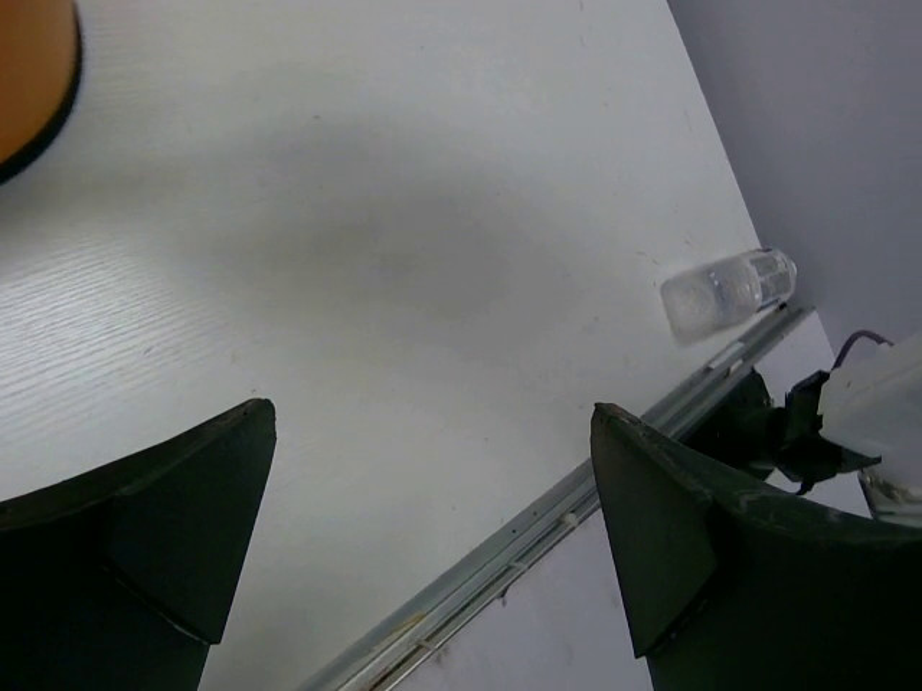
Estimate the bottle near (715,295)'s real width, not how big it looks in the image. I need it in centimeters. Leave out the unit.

6.6

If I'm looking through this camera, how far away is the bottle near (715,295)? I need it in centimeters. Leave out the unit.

57.3

